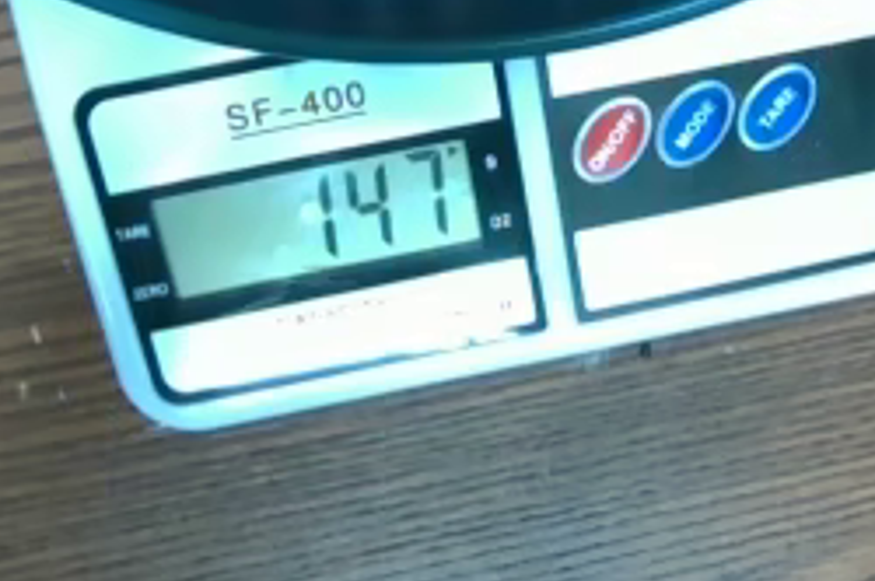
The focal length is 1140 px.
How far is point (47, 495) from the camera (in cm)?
21.2
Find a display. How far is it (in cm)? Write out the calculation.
Pixel: (376, 208)
Edge pixels: (163, 250), (472, 188)
Span in the image = sqrt((472 - 163)**2 + (250 - 188)**2) = 315 px
Actual span ~ 5.2 cm
Distance from the camera = focal length * actual span / span in the image = 1140 * 5.2 / 315 = 18.8 cm
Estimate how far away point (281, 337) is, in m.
0.195
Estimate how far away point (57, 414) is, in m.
0.209
